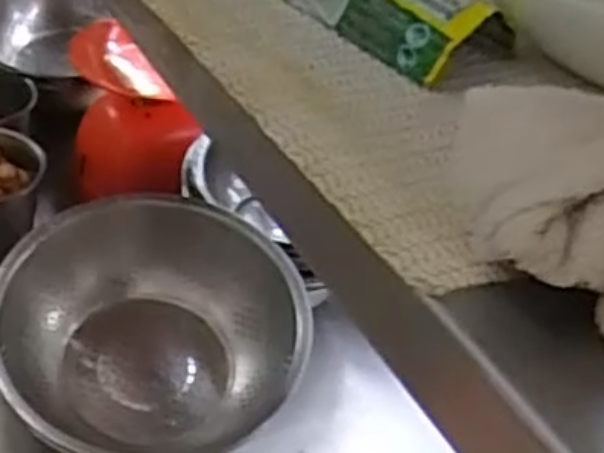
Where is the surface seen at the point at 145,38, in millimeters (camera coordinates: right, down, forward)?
(-73, -87, 417)

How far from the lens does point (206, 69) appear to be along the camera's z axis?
1.176ft

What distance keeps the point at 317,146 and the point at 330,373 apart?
1.697ft

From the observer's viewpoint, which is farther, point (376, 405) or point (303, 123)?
point (376, 405)

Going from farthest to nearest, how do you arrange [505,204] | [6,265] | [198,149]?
[198,149], [6,265], [505,204]

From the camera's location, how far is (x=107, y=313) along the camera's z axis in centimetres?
73.3

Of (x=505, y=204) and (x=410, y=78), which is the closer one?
(x=505, y=204)

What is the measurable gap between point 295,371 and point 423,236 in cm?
37.3

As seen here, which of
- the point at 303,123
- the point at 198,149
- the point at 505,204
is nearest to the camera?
the point at 505,204

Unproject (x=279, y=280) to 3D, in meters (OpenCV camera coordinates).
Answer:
(-0.019, 0.043, 0.722)

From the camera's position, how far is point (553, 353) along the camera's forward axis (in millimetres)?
271

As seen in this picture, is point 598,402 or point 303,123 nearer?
point 598,402

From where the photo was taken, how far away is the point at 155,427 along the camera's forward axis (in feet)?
2.250

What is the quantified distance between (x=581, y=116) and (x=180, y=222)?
1.640 ft

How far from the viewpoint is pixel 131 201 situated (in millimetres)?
728

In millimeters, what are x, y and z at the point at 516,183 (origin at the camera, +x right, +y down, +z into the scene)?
(57, -12, 260)

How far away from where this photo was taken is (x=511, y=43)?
15.10 inches

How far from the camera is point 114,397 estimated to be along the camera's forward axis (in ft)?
2.302

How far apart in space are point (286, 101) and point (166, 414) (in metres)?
0.419

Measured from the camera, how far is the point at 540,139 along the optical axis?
26.3 cm

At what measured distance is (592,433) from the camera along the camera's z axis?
0.870 feet

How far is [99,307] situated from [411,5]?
45.3 cm

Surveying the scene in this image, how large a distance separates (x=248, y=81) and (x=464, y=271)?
125 millimetres
